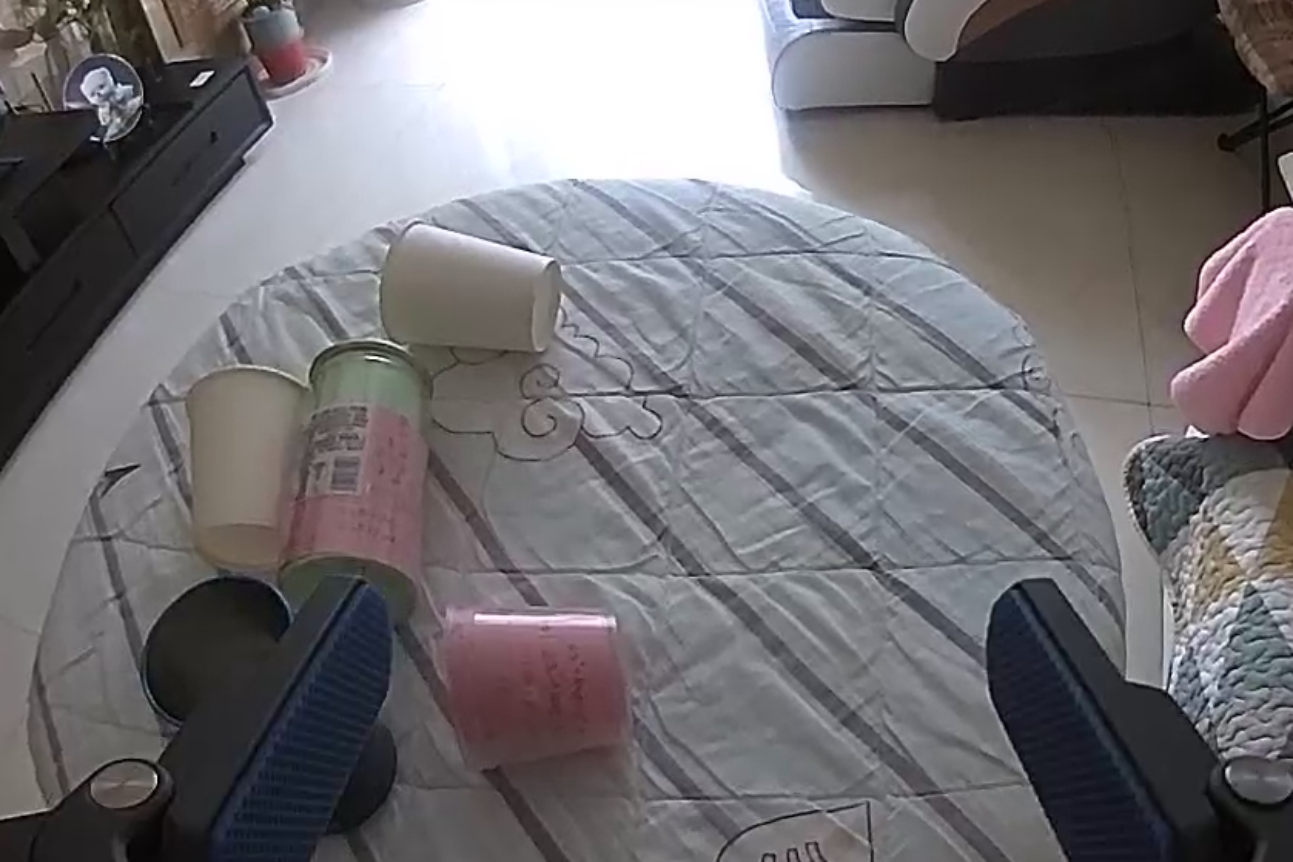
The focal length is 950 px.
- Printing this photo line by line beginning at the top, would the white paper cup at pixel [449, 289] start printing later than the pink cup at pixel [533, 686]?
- No.
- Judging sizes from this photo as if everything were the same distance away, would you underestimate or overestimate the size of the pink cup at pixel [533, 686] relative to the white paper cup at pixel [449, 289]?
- Overestimate.
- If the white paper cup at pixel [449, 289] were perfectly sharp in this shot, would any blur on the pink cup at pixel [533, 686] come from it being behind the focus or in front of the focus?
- In front of the focus.
